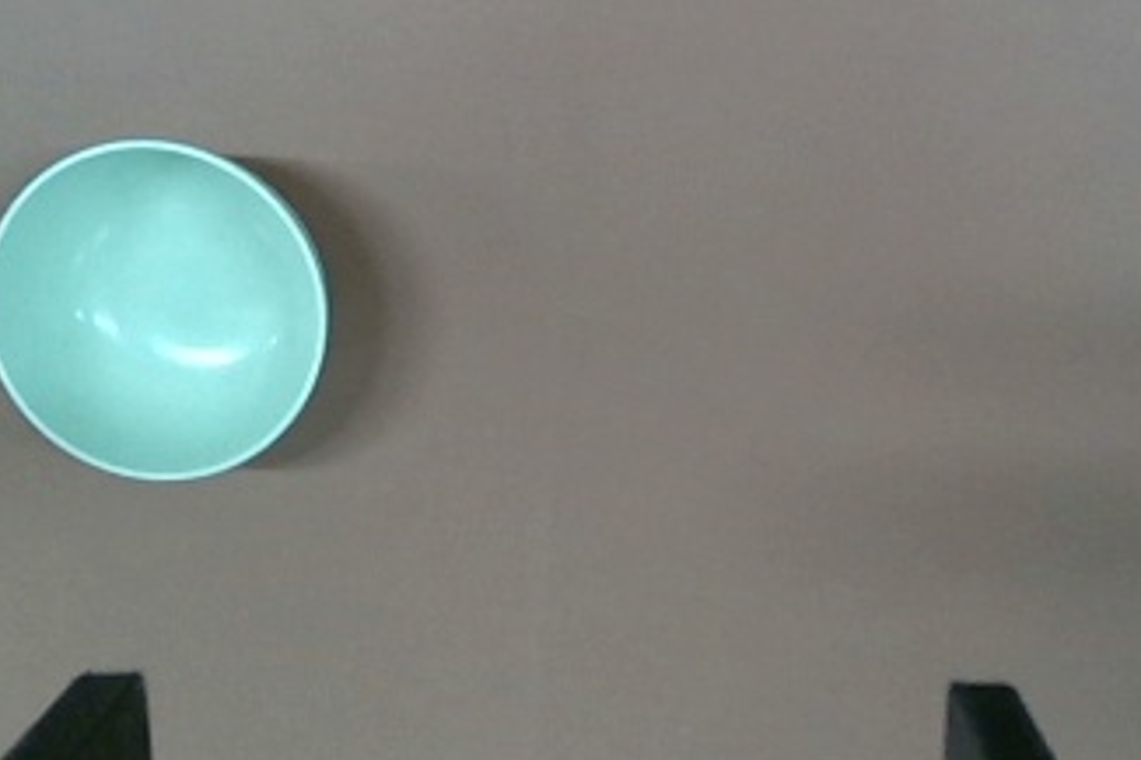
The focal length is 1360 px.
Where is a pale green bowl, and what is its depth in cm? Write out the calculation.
Location: (159, 313)
Edge pixels: (154, 141), (154, 478)
Size in pixels = 478 - 141 = 337 px
Actual size ≈ 13.4 cm
Depth = focal length · actual size / size in pixels = 1360 · 13.4 / 337 = 54.1 cm
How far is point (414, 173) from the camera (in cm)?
56.5
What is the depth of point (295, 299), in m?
0.56
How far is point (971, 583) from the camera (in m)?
0.58
